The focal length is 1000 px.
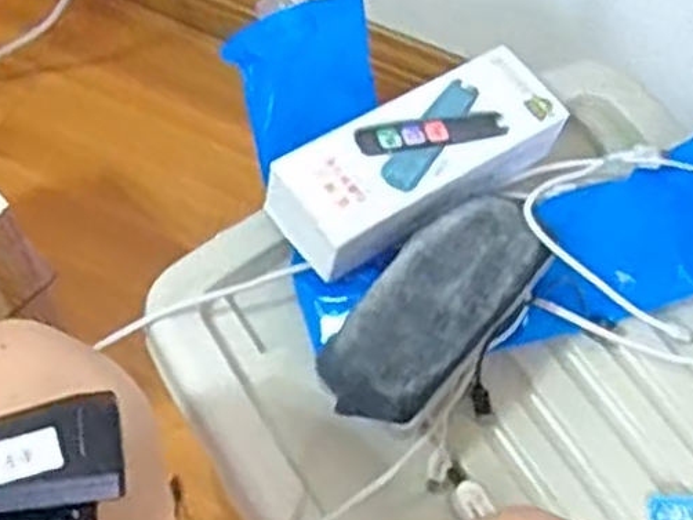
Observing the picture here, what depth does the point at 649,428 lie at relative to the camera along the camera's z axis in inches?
21.87

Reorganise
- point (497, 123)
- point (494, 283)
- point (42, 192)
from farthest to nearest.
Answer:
point (42, 192) > point (497, 123) > point (494, 283)

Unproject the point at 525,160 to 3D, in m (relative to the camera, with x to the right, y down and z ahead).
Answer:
(0.109, -0.060, 0.613)

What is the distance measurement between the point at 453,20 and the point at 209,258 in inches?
18.99

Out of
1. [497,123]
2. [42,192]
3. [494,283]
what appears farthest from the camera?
[42,192]

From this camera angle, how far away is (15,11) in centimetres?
109.7

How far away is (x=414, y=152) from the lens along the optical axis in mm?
566

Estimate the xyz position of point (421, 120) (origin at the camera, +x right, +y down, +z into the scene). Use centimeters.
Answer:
(4.3, -8.0, 57.8)

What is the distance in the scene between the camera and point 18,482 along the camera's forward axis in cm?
29.2

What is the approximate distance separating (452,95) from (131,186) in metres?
0.52

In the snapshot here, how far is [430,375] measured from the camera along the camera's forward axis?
49.3cm

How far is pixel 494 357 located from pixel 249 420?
0.14m

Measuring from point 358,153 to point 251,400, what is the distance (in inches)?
5.89

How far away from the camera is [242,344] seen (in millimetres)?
570

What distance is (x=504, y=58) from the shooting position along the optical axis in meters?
0.61

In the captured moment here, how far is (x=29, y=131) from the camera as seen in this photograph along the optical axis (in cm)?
99.8

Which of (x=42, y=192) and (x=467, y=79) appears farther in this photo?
(x=42, y=192)

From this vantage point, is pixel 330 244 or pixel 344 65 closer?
pixel 330 244

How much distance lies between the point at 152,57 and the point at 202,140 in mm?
96

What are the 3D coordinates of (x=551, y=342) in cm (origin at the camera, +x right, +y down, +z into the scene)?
(11.7, 4.7, 57.0)

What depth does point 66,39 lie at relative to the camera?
100.0 centimetres

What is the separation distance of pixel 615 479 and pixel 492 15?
0.54 meters

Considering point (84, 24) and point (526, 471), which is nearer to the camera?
point (526, 471)
